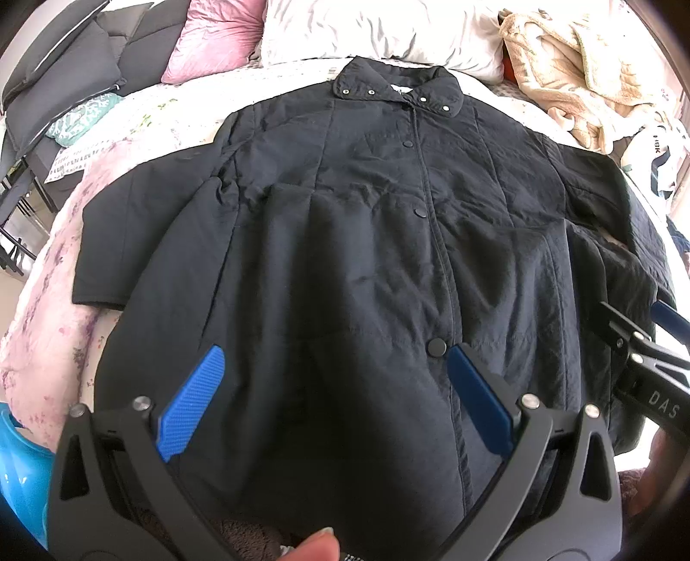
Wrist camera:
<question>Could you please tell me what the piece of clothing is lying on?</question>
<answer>The coat is lying on the bed.</answer>
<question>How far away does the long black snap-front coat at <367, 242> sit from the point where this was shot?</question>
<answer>248 mm</answer>
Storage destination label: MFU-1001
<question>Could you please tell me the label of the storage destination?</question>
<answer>MFU-1001</answer>
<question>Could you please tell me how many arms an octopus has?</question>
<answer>Eight arms</answer>
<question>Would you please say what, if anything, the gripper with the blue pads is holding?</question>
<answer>The gripper isn't holding anything; its jaws are open above the coat.</answer>
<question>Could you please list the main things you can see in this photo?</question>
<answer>Coat, bed, pillows, blanket, gripper jaws, fingertip</answer>
